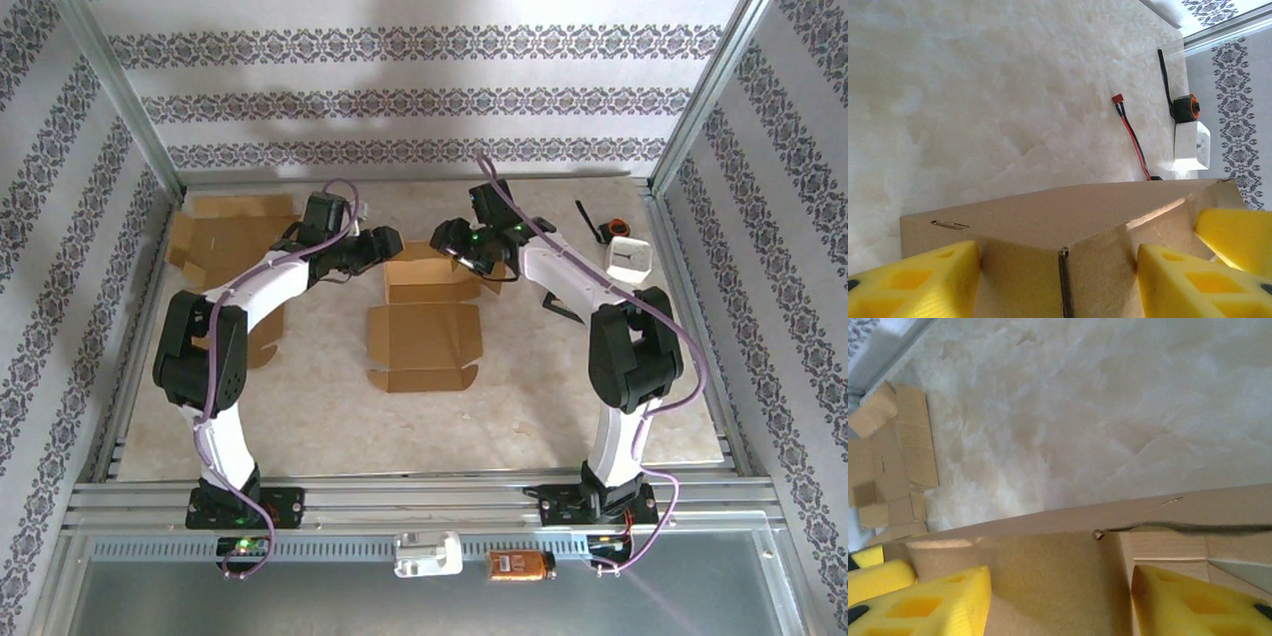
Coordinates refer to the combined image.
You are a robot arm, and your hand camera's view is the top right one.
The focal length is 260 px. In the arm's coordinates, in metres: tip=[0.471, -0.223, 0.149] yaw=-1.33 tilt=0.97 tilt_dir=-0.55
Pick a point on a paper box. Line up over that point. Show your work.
Paper box: pixel (1047, 225)
Going straight down, the gripper lands at: (1057, 256)
Gap right in the picture ≈ 0.001 m
Gap up in the picture ≈ 0.010 m
Picture right, in the arm's axes = (cos(yaw), sin(yaw)) = (cos(-1.33), sin(-1.33)) = (0.238, -0.971)
Picture up, in the arm's axes = (-sin(yaw), cos(yaw)) = (0.971, 0.238)
Move = gap right · picture right + gap up · picture up = 0.001 · (0.238, -0.971) + 0.010 · (0.971, 0.238) = (0.010, 0.001) m
Goal = tip + move = (0.471, -0.223) + (0.010, 0.001) = (0.481, -0.222) m
Length of the move = √(0.010² + 0.001²) = 0.010 m
Lined up already (within 0.02 m)? 0.010 < 0.02, so yes
